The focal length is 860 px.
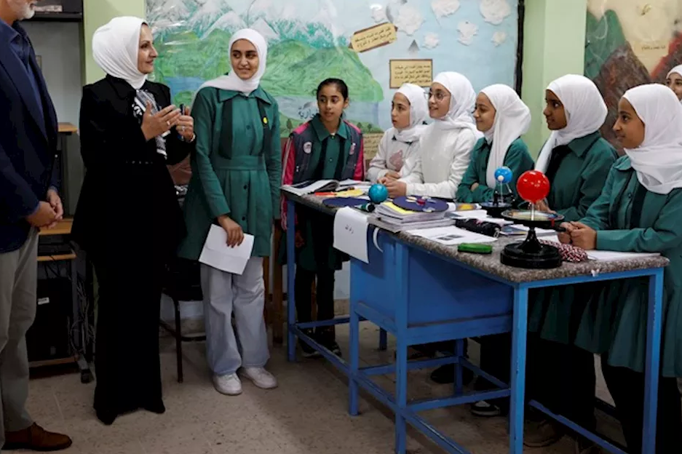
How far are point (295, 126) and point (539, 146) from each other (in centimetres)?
146

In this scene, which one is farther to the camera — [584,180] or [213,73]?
[213,73]

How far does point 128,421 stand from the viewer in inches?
135

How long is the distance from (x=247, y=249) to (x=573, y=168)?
1396 mm

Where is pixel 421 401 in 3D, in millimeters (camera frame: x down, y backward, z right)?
(684, -3364, 313)

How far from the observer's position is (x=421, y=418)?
3.14 meters

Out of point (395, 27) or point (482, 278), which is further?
point (395, 27)

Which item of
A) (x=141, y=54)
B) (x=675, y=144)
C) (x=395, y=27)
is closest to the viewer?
(x=675, y=144)

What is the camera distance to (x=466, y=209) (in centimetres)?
337

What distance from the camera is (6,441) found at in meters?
3.14

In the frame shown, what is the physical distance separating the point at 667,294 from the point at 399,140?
1919 millimetres

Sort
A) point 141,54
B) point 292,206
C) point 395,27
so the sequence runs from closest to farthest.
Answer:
point 141,54, point 292,206, point 395,27

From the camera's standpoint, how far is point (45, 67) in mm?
4129

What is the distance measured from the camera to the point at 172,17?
436 cm

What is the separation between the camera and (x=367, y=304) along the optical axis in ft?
10.9

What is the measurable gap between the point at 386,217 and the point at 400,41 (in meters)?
2.02

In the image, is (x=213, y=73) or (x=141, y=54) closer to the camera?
(x=141, y=54)

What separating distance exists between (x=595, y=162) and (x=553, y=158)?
0.62 ft

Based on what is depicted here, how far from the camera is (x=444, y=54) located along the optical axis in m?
4.94

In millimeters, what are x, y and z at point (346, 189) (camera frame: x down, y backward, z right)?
(-168, -3850, 23)

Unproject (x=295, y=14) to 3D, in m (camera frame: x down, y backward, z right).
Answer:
(-1.14, -4.58, -0.24)

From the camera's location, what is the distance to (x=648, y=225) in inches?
105

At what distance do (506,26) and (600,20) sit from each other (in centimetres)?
64
